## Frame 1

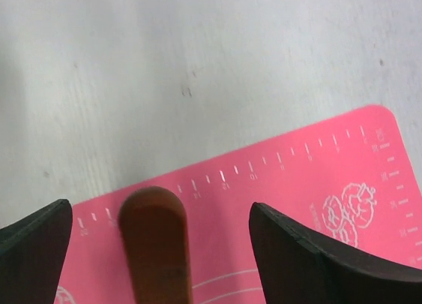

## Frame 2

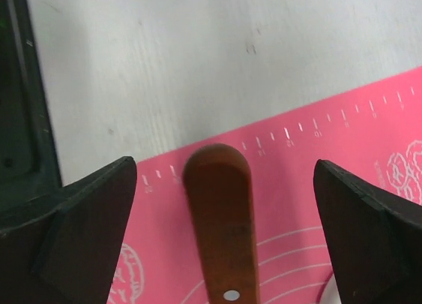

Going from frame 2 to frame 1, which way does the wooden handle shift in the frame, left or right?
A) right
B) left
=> B
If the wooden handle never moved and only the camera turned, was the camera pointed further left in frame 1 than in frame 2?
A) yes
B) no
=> B
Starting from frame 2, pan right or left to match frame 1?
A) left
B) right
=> B
